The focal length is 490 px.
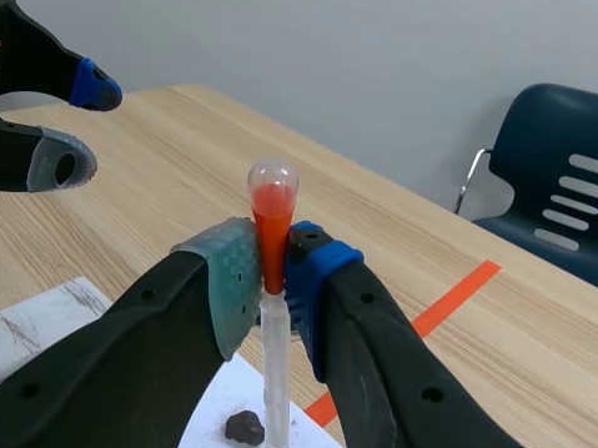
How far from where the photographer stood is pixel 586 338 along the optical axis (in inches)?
19.12

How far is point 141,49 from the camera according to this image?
1191mm

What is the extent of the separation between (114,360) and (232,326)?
0.132 feet

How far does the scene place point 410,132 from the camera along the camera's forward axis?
1.224m

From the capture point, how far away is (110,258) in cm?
49.7

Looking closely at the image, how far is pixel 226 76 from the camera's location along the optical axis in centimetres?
120.8

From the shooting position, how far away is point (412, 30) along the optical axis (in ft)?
3.581

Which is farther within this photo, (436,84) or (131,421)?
(436,84)

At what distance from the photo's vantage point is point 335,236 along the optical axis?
1.920 ft

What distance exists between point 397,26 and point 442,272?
0.738 m

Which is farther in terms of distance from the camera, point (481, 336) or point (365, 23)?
point (365, 23)

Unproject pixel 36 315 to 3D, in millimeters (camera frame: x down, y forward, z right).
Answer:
(76, 409, -217)

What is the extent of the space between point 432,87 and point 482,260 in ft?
2.247

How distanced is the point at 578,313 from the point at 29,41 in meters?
0.559

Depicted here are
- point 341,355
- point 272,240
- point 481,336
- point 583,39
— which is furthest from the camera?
point 583,39

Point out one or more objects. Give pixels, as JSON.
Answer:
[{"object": "plastic pipette", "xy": [271, 396]}]

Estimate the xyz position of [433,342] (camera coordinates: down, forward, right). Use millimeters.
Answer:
(113, 457, 128)

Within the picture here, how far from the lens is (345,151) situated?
1275mm
